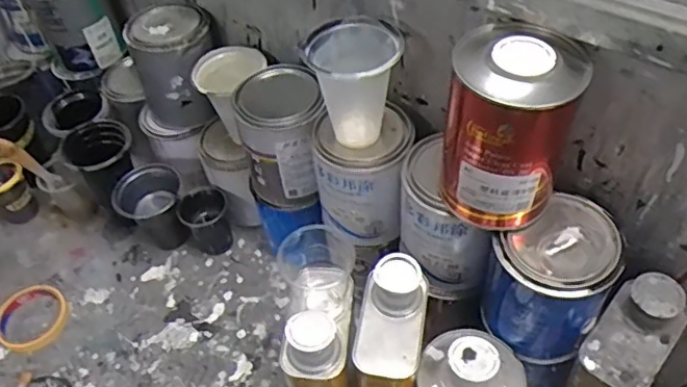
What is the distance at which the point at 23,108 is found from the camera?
3.007 ft

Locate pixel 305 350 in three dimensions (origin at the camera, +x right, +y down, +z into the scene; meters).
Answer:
(-0.034, 0.139, 0.541)

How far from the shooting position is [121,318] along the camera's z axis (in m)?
0.82

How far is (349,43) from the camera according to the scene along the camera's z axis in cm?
58.4

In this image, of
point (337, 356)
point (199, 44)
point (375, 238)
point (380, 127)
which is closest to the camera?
point (337, 356)

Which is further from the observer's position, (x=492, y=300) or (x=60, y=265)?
(x=60, y=265)

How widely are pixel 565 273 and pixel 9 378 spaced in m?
0.70

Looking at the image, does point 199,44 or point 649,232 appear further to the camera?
point 199,44

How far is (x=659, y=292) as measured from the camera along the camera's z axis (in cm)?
54.2

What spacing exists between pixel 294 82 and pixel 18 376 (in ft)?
1.70

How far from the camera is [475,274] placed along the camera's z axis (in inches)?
24.50

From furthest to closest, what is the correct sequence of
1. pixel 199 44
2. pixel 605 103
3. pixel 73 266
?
pixel 73 266 → pixel 199 44 → pixel 605 103

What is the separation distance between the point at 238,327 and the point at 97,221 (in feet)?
1.05

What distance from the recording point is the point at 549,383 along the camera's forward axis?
641mm

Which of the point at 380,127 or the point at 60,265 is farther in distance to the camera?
the point at 60,265

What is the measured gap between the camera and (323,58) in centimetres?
57.9

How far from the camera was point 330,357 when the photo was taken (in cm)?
55.4

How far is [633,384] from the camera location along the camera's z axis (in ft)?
1.73

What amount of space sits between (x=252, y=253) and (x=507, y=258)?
44.7 centimetres

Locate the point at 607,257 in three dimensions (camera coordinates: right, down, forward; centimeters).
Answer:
(21.7, 5.3, 50.3)

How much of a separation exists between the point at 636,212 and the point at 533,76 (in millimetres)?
193

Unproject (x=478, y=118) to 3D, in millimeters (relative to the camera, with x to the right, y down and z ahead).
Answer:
(100, -56, 452)

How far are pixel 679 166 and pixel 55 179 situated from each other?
0.79m
